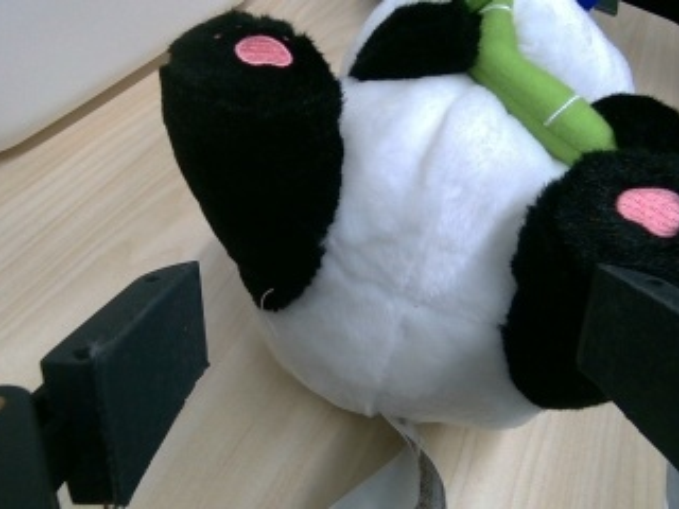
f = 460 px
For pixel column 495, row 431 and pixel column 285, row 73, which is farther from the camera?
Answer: pixel column 495, row 431
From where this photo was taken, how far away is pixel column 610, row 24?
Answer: approx. 0.407 metres
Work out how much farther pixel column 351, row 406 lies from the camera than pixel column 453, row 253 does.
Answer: approx. 0.032 metres
